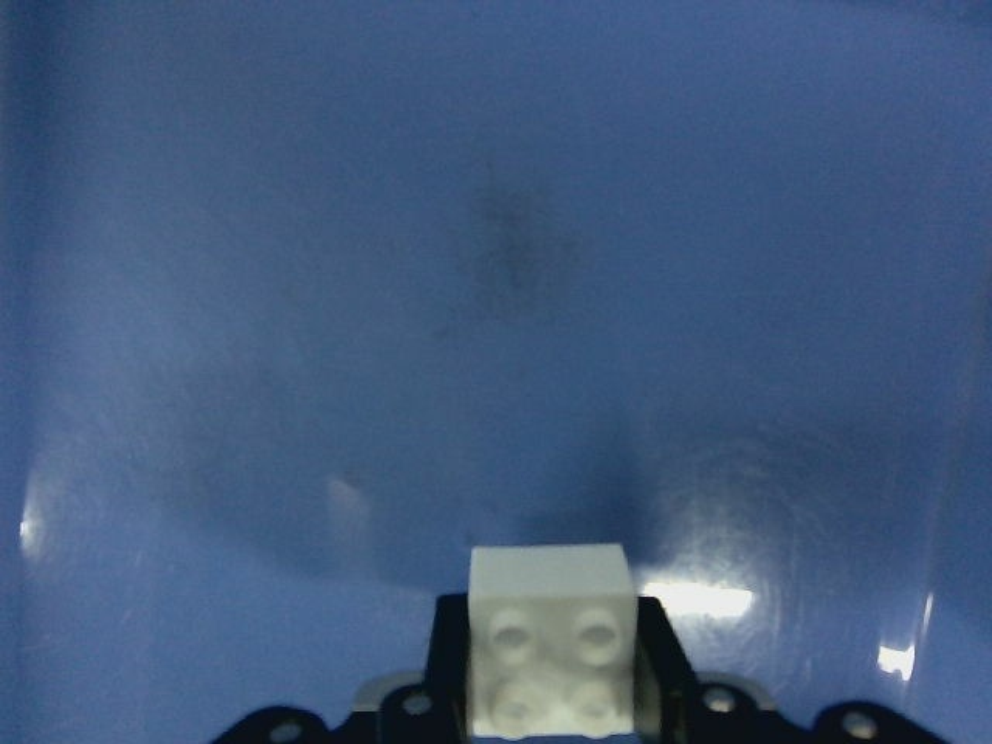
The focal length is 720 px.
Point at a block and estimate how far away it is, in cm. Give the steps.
Location: (552, 608)
Edges: (471, 641), (634, 641)
Size in the image = 634 - 471 = 163 px
Physical size ≈ 3.1 cm
Depth = focal length * physical size / size in the image = 720 * 3.1 / 163 = 13.7 cm
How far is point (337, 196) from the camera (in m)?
0.16
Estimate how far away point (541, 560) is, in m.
0.15
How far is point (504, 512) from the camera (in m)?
0.17
